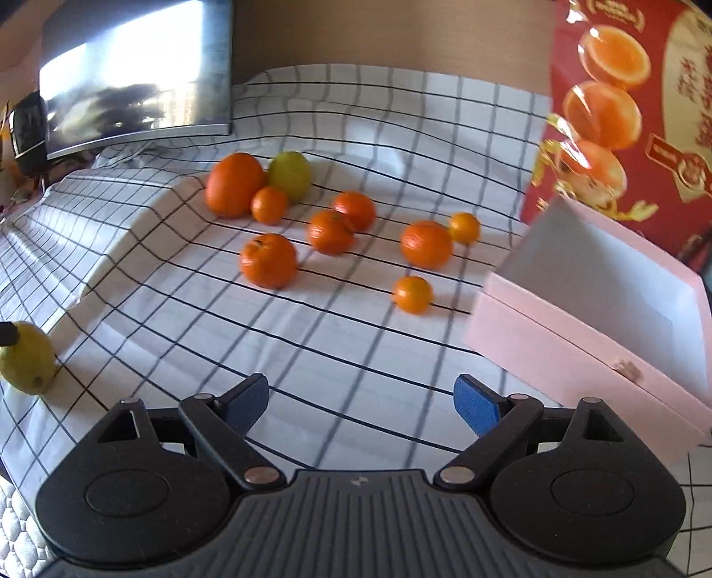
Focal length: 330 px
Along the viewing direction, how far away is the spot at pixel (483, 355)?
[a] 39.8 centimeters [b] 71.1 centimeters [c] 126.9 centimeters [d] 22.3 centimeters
d
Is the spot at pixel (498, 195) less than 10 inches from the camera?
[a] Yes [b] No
b
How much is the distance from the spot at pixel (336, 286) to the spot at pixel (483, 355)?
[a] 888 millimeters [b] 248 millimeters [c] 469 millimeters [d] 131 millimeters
d
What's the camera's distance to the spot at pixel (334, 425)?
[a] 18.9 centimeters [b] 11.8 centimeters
a
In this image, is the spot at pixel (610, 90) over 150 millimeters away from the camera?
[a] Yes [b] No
a
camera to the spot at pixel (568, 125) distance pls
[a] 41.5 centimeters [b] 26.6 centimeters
b
